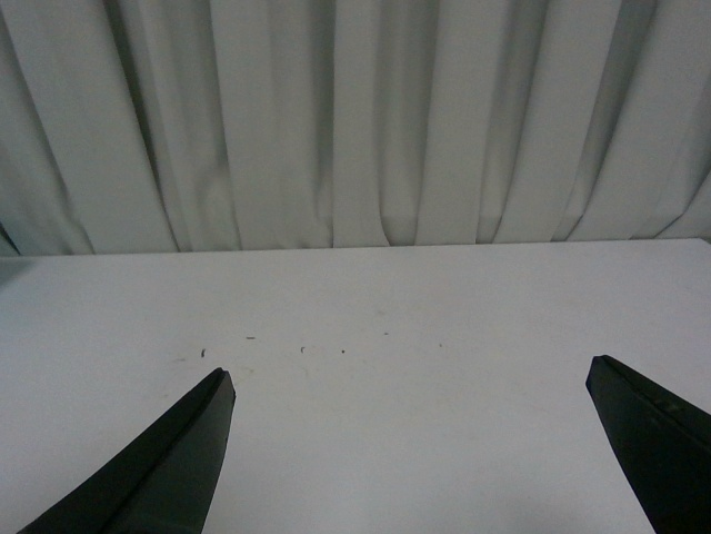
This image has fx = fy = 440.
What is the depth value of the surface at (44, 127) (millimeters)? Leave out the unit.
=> 541
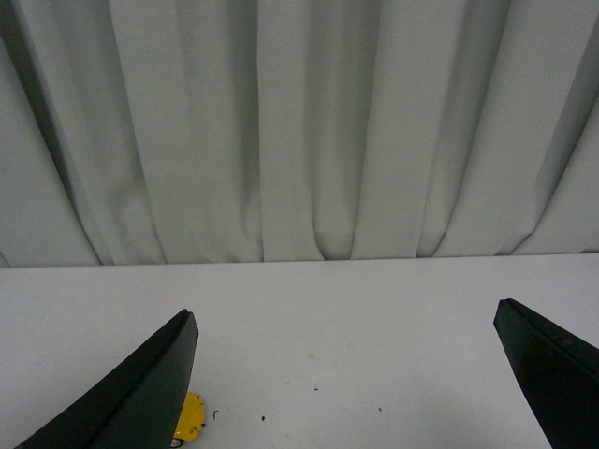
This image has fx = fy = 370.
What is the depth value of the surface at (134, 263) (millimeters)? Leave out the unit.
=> 563
